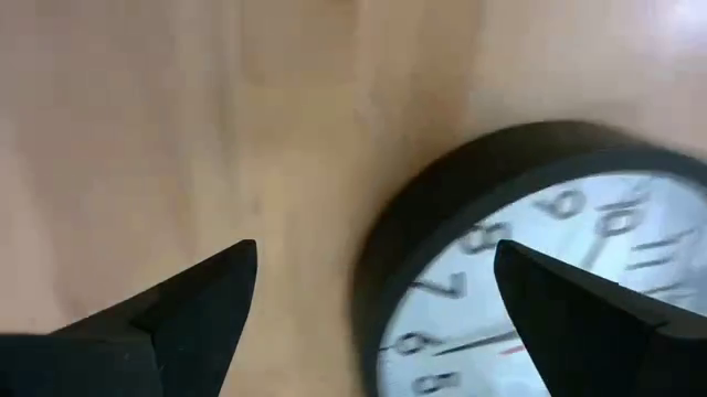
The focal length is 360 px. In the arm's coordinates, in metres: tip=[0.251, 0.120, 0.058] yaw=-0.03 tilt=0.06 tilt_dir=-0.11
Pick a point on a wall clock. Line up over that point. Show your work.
Wall clock: at (563, 186)
Going straight down, the gripper lands at: (364, 180)
Gap right in the picture ≈ 0.081 m
Gap up in the picture ≈ 0.007 m
Picture right, in the arm's axes = (cos(yaw), sin(yaw)) = (cos(-0.03), sin(-0.03)) = (1.000, -0.030)
Picture up, in the arm's axes = (-sin(yaw), cos(yaw)) = (0.030, 1.000)
Move = gap right × picture right + gap up × picture up = 0.081 × (1.000, -0.030) + 0.007 × (0.030, 1.000) = (0.081, 0.005) m
New position = tip + move = (0.251, 0.120) + (0.081, 0.005) = (0.332, 0.125) m
Distance to move = √(0.081² + 0.005²) = 0.081 m
Lined up to begin with (within 0.02 m)? 0.081 ≥ 0.02, so no
